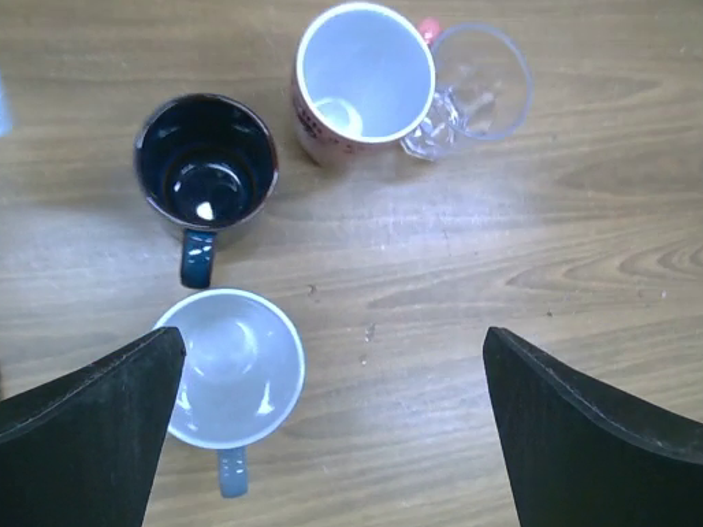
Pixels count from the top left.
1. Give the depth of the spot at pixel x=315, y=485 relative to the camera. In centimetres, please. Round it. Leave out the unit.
32
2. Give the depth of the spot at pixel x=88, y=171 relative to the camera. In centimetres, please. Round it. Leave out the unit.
30
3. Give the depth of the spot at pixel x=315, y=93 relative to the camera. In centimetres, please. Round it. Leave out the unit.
32
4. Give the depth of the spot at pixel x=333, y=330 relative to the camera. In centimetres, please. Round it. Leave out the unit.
33
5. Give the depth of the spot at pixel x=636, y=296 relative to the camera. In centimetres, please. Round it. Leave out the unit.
39
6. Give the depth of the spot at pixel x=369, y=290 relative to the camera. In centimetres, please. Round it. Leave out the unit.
34
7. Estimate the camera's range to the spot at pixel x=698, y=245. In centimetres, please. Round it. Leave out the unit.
40
